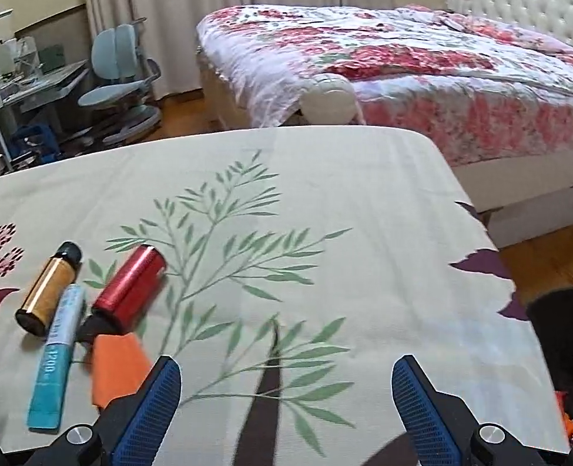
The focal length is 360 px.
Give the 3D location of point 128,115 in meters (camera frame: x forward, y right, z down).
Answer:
(2.298, -1.098, -0.851)

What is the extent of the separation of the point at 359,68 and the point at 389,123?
4.65 inches

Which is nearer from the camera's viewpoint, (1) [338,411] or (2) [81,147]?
(1) [338,411]

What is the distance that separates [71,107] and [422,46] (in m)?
2.521

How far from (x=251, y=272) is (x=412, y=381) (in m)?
0.137

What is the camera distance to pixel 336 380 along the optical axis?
15.8cm

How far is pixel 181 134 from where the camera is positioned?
2.152m

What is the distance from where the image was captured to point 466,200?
27.5cm

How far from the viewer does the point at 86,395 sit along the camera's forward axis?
153mm

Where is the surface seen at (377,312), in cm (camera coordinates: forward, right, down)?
(18.7, 4.9, 4.2)

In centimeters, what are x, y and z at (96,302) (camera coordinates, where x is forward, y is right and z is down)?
(17.5, -10.3, 3.6)

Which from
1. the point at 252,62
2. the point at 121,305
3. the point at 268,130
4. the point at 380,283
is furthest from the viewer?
the point at 252,62

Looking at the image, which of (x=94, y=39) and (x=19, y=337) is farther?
(x=94, y=39)

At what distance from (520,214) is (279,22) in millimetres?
1270

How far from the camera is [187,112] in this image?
2.482 meters

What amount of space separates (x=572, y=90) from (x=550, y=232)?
24.03 inches

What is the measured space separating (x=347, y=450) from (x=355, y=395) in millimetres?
27

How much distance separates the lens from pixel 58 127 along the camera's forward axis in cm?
230.8

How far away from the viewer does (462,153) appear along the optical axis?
2.455 feet

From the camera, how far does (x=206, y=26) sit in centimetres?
161.1

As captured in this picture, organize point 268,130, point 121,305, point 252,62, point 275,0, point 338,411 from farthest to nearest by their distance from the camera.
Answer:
point 275,0, point 252,62, point 268,130, point 121,305, point 338,411

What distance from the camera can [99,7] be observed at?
6.627 feet

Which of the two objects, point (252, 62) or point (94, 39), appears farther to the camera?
point (94, 39)
